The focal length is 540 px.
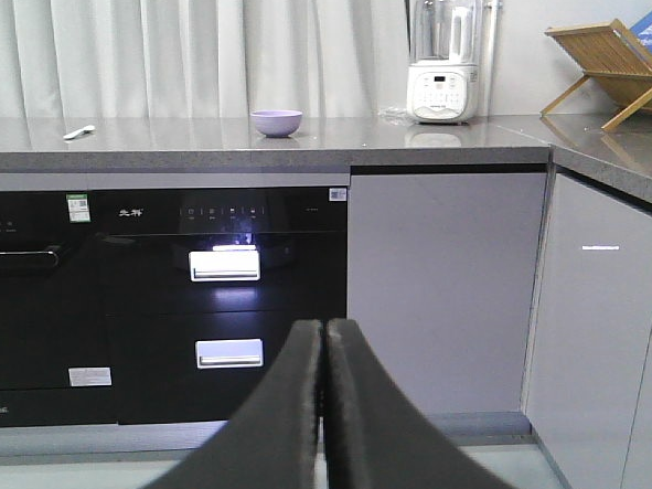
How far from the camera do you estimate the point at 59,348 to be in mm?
1318

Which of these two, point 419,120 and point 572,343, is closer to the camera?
point 572,343

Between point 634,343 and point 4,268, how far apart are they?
1.313m

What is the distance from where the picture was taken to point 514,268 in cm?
135.7

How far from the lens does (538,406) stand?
1376mm

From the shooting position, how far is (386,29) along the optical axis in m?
1.762

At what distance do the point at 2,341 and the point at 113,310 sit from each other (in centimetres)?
26.2

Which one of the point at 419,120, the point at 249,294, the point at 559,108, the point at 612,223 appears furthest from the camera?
the point at 559,108

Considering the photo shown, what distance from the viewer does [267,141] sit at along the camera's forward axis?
4.330 ft

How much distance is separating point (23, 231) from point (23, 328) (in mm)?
225

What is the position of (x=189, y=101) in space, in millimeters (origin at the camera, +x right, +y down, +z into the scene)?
(-416, -438, 1660)

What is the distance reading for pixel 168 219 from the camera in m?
1.216

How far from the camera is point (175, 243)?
4.055 feet

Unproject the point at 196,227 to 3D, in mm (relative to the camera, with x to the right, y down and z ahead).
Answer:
(-303, -39, 1288)

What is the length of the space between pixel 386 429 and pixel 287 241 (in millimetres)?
1239

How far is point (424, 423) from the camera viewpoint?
0.258 feet

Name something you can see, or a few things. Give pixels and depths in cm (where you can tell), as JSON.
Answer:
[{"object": "wooden rack", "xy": [612, 68], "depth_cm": 155.3}, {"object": "white blender", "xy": [446, 57], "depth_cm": 161.0}, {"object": "lavender bowl", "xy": [277, 120], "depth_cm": 133.6}, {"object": "pale spoon", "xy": [81, 131]}]

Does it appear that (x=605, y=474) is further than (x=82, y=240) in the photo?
No
